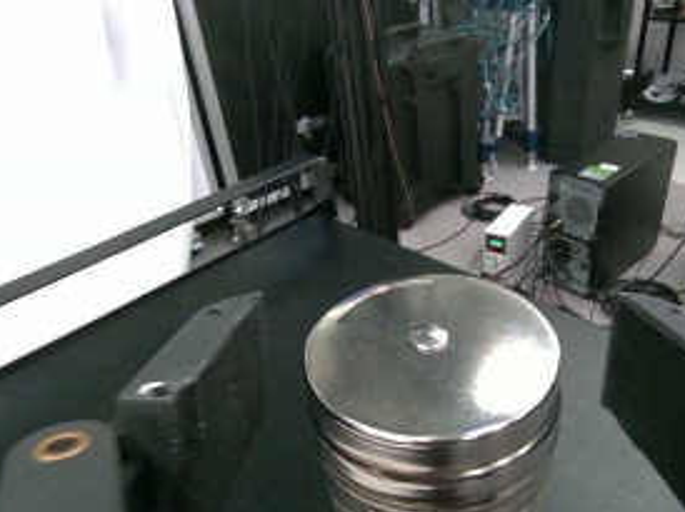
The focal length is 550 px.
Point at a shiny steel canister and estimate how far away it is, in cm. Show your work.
Location: (433, 353)
Endpoints: (318, 437), (556, 437)
Apparent size = 556 − 318 = 238 px
Physical size ≈ 3.4 cm
Depth = focal length × physical size ÷ apparent size = 550 × 3.4 ÷ 238 = 7.9 cm
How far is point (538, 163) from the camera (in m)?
2.301
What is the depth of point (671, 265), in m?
1.659
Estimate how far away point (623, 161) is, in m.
1.466
